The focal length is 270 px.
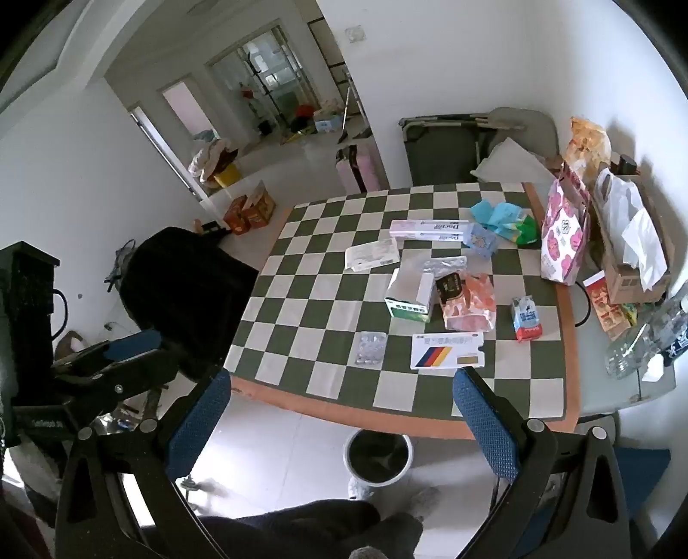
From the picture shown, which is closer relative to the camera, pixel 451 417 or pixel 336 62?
pixel 451 417

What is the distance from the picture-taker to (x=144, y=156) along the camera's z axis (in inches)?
71.06

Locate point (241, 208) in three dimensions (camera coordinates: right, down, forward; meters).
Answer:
(-0.959, -0.776, 2.278)

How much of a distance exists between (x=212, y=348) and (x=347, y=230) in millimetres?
803

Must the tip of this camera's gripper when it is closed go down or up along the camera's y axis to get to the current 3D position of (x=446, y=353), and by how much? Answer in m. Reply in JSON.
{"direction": "down", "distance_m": 0.084}

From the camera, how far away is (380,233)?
736mm

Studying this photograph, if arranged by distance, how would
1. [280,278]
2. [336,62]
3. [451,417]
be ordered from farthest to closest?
[336,62] > [280,278] > [451,417]

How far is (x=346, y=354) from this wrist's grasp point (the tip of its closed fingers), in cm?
44.3

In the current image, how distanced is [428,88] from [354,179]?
0.784 m

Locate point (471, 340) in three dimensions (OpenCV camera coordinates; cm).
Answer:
(25.3, 9.7, 47.8)

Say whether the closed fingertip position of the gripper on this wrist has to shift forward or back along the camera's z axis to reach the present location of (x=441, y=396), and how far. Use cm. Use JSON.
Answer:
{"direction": "forward", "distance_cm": 31.2}

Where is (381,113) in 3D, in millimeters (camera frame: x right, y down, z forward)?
(206, -961, 1190)

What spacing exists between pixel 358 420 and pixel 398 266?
0.375m

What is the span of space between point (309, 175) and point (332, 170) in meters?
0.271

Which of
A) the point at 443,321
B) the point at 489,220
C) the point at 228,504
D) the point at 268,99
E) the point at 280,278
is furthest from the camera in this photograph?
the point at 268,99

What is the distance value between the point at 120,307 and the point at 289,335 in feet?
6.513

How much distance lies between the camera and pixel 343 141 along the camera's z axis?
2.908 meters

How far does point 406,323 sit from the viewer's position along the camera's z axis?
55.4cm

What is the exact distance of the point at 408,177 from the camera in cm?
150.7

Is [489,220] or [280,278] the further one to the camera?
[280,278]

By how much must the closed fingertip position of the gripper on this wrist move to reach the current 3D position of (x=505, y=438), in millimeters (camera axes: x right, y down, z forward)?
(53, 12, -63)

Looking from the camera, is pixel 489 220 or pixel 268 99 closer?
pixel 489 220

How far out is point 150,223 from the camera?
6.481ft

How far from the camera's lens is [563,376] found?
0.358 meters

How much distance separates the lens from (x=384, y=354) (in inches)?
20.89

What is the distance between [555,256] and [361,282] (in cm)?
46.7

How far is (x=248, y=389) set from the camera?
1.935 ft
